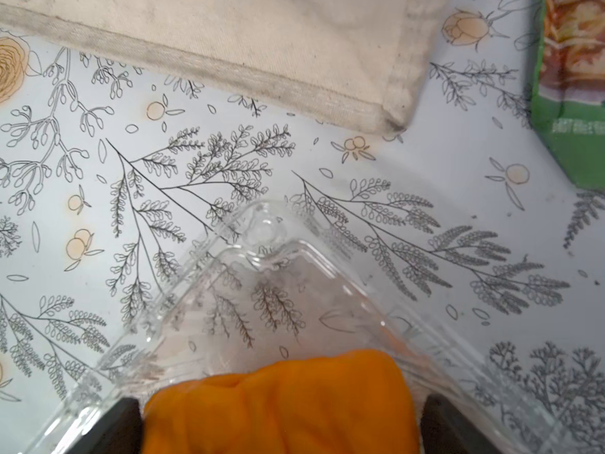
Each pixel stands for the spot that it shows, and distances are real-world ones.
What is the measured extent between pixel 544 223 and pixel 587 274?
0.072 feet

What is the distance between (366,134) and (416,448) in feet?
0.357

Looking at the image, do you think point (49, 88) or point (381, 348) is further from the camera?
point (49, 88)

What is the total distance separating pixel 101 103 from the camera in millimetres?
163

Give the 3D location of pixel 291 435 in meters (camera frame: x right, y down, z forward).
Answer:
(-0.003, 0.047, 0.086)

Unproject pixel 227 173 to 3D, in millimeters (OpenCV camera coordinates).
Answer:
(-34, -23, 153)

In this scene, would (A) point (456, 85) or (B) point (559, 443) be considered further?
(A) point (456, 85)

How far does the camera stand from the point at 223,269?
14.5cm

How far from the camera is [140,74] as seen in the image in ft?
0.540

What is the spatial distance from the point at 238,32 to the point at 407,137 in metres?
0.086

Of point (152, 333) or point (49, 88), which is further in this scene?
point (49, 88)

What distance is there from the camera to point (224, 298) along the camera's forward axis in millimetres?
143

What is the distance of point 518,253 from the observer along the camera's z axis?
14.1 cm

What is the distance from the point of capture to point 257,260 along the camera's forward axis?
0.477 feet

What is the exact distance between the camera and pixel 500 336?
136 millimetres

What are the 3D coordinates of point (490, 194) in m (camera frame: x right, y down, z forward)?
(0.075, -0.012, 0.146)

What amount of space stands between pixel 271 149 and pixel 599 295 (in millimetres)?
136

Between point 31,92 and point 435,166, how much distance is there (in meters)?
0.200

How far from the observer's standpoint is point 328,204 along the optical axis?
148 millimetres

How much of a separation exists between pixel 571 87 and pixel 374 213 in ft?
0.293

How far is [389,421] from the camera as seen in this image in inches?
3.47
